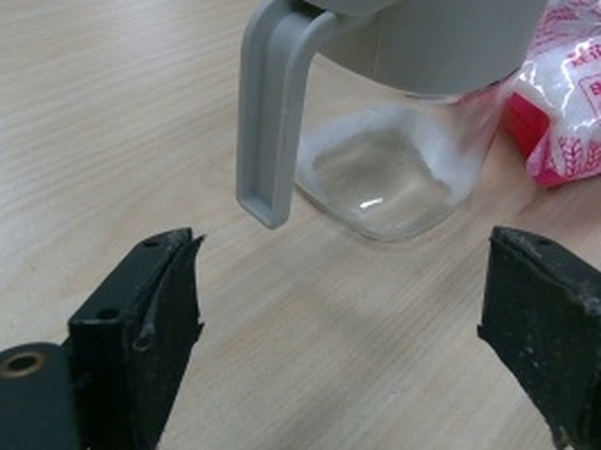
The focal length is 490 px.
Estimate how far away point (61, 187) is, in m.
0.21
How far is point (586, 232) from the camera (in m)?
0.21
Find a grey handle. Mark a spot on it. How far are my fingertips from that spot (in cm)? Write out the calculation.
Where the fingertips would meet: at (345, 257), depth ≈ 11.4 cm
Grey handle: at (291, 28), depth ≈ 13.4 cm
Ahead = object depth - fingertip depth = 13.4 - 11.4 = 2.0 cm
Right of the fingertips ≈ -1.3 cm
Down from the fingertips ≈ -6.2 cm
Distance = √(ahead² + right² + down²) = √(2.0² + (-1.3)² + (-6.2)²) = 6.6 cm
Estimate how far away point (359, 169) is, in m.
0.19
